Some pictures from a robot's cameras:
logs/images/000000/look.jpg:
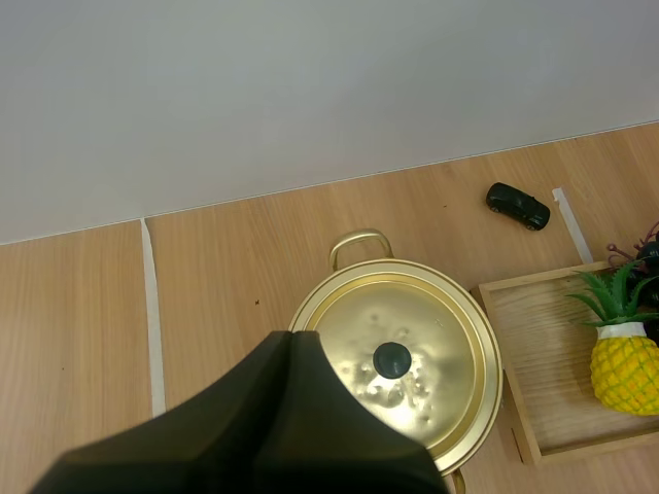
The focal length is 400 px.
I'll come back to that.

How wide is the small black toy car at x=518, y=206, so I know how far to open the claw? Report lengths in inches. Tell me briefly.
1.2 inches
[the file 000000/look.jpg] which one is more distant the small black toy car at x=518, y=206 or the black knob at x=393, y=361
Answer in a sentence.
The more distant is the small black toy car.
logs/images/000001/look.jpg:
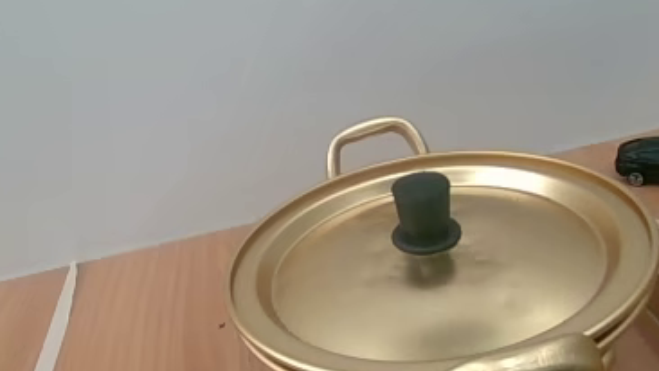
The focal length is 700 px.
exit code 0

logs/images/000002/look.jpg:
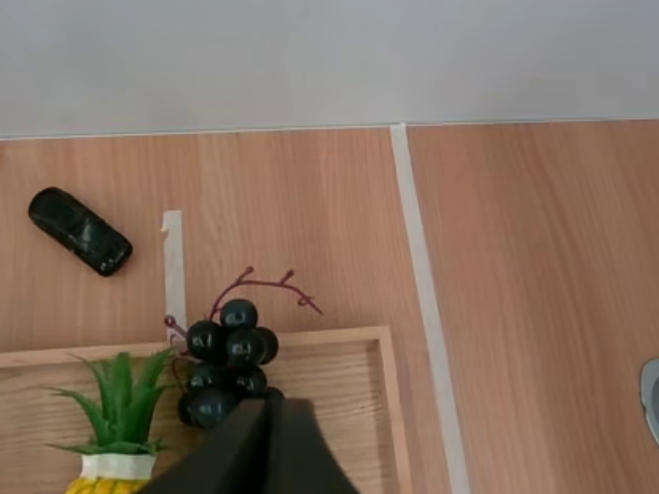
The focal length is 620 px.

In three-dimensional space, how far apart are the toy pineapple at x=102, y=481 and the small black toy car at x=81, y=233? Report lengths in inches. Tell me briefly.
~6.0 inches
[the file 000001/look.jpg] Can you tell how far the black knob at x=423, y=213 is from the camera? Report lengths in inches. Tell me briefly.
Looks like 10.6 inches.
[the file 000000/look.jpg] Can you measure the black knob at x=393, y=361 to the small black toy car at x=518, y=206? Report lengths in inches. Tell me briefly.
Best guess: 9.0 inches.
